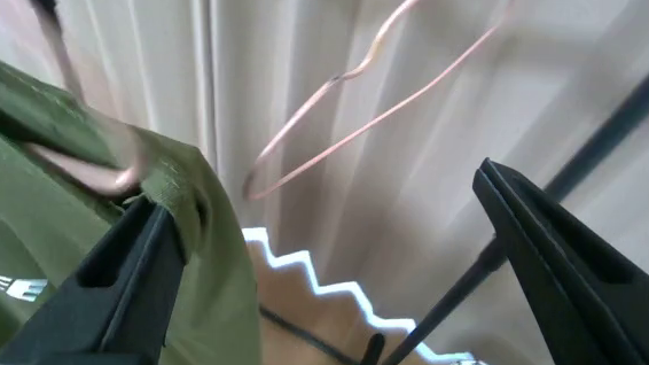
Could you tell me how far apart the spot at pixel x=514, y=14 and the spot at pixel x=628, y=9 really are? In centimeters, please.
11.8

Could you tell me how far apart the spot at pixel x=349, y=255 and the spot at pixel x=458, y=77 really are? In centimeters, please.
59.0

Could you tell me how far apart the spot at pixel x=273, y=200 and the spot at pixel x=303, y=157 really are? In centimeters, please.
19.7

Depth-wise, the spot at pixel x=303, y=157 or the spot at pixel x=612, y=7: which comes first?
spot at pixel x=612, y=7

